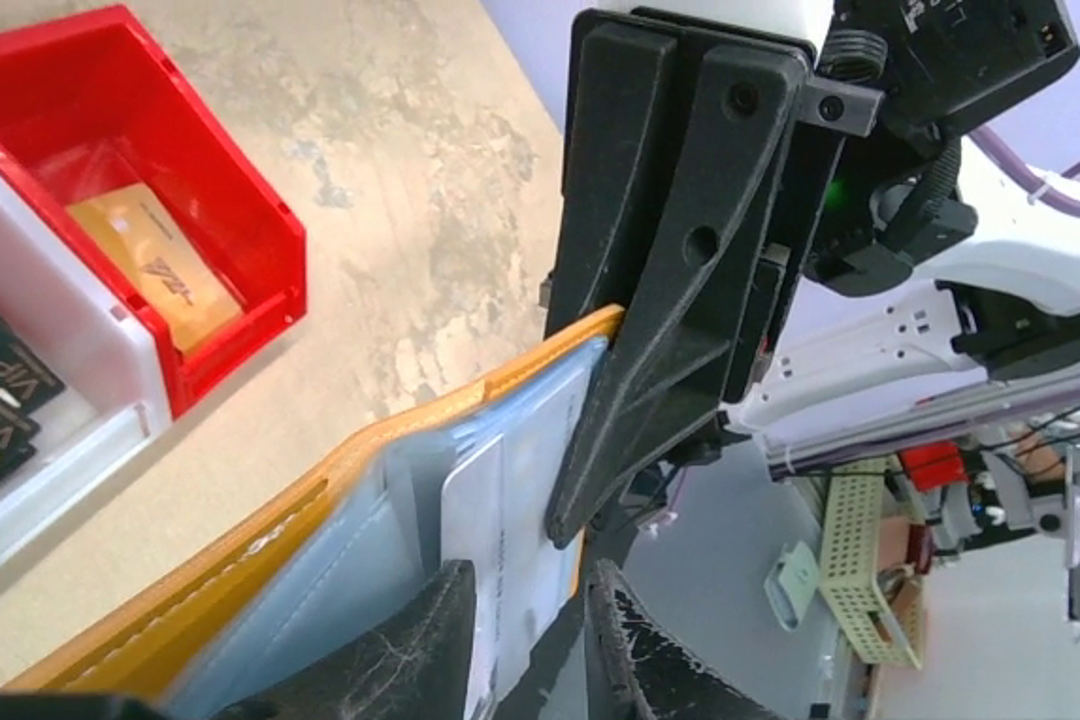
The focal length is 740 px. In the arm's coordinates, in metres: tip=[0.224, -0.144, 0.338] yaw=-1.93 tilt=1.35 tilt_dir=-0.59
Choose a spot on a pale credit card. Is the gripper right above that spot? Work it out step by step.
Pale credit card: at (498, 532)
Going straight down, the gripper lands at: (61, 695)
Gap right in the image ~ -0.001 m
Gap up in the image ~ 0.011 m
Image right, in the arm's axes = (cos(yaw), sin(yaw)) = (cos(-1.93), sin(-1.93)) = (-0.352, -0.936)
Image up, in the arm's axes = (-sin(yaw), cos(yaw)) = (0.936, -0.352)
Move = gap right * image right + gap up * image up = -0.001 * (-0.352, -0.936) + 0.011 * (0.936, -0.352) = (0.011, -0.003) m
Target = tip + move = (0.224, -0.144) + (0.011, -0.003) = (0.235, -0.147) m
Distance to move = sqrt(0.011**2 + (-0.003)**2) = 0.011 m
Lined up (within 0.02 m)? 0.011 < 0.02, so yes
